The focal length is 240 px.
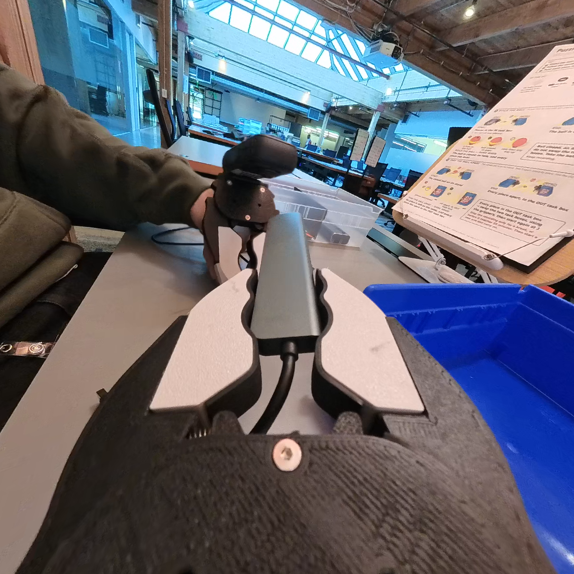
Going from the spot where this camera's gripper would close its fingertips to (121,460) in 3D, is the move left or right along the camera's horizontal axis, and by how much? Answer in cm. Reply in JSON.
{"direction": "left", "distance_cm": 3.6}

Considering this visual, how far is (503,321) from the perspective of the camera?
0.31 metres

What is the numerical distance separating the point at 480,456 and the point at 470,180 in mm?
573

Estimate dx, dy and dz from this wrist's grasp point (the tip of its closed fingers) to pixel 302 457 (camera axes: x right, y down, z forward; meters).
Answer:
(0.003, 0.043, -0.094)

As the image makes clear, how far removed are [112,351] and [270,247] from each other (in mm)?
157

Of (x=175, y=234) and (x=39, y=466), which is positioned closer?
(x=39, y=466)

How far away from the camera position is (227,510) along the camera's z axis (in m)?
0.04

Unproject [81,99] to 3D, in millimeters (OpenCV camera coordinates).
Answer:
(-3554, -3244, 4164)

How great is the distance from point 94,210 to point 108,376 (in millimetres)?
258

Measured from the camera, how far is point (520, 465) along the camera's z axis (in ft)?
0.64

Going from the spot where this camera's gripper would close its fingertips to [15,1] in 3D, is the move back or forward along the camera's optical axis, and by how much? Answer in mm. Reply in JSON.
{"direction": "forward", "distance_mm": 443}

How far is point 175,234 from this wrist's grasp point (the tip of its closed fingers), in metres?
0.33

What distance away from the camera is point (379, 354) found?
0.08 metres

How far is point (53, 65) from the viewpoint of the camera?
3.69 metres

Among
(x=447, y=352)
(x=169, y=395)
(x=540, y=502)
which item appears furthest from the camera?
(x=447, y=352)

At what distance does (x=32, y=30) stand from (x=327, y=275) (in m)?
1.12

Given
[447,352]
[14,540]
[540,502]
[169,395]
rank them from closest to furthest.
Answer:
[169,395], [14,540], [540,502], [447,352]

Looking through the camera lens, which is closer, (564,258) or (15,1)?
(564,258)

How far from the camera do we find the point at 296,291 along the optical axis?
111 mm

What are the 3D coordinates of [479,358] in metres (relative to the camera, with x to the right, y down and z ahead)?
(0.250, 0.092, 0.314)

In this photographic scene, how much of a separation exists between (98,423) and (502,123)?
2.382 feet

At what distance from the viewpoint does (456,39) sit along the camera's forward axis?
432.3cm

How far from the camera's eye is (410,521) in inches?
1.64

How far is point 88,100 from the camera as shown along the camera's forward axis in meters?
4.31

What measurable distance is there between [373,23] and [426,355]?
6585mm

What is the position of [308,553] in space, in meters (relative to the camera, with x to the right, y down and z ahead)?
(0.003, 0.043, 0.038)
